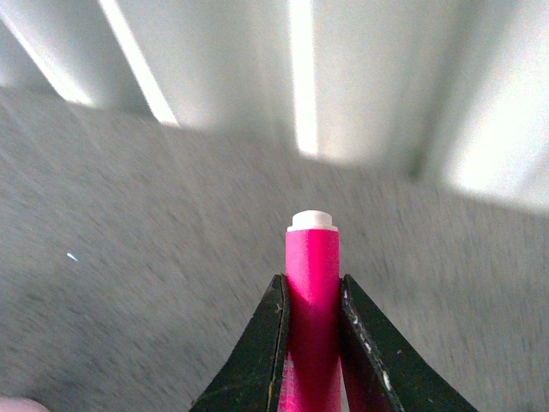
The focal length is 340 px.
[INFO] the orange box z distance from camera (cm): No orange box in view
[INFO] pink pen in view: Yes
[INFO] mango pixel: Not in the image
